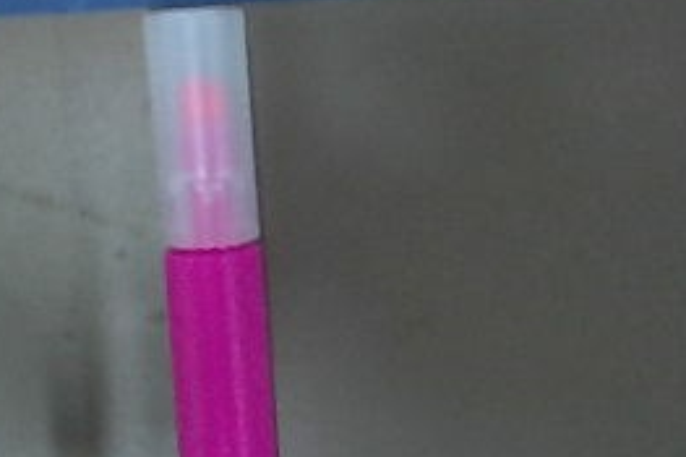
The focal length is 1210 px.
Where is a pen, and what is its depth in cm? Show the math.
Location: (194, 45)
Opposite edges: (178, 434), (274, 427)
Size in pixels = sqrt((274 - 178)**2 + (434 - 427)**2) = 96 px
True size ~ 1.2 cm
Depth = focal length * true size / size in pixels = 1210 * 1.2 / 96 = 15.1 cm
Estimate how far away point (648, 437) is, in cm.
18.6
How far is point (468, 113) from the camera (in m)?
0.179
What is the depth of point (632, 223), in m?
0.181
